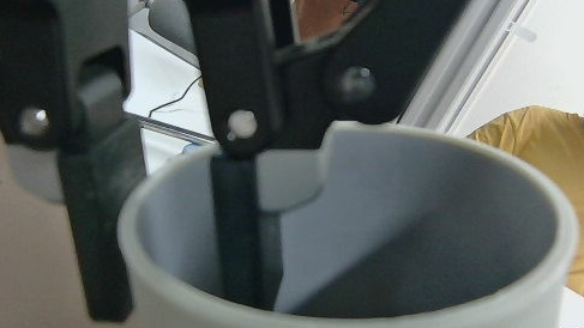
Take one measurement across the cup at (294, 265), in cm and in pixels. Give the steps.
Actual size ≈ 7.4 cm
Endpoints: (127, 265), (569, 265)
Apparent size = 569 - 127 = 442 px
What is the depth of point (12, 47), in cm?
9.6
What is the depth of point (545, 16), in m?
2.163
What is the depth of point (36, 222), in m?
0.476
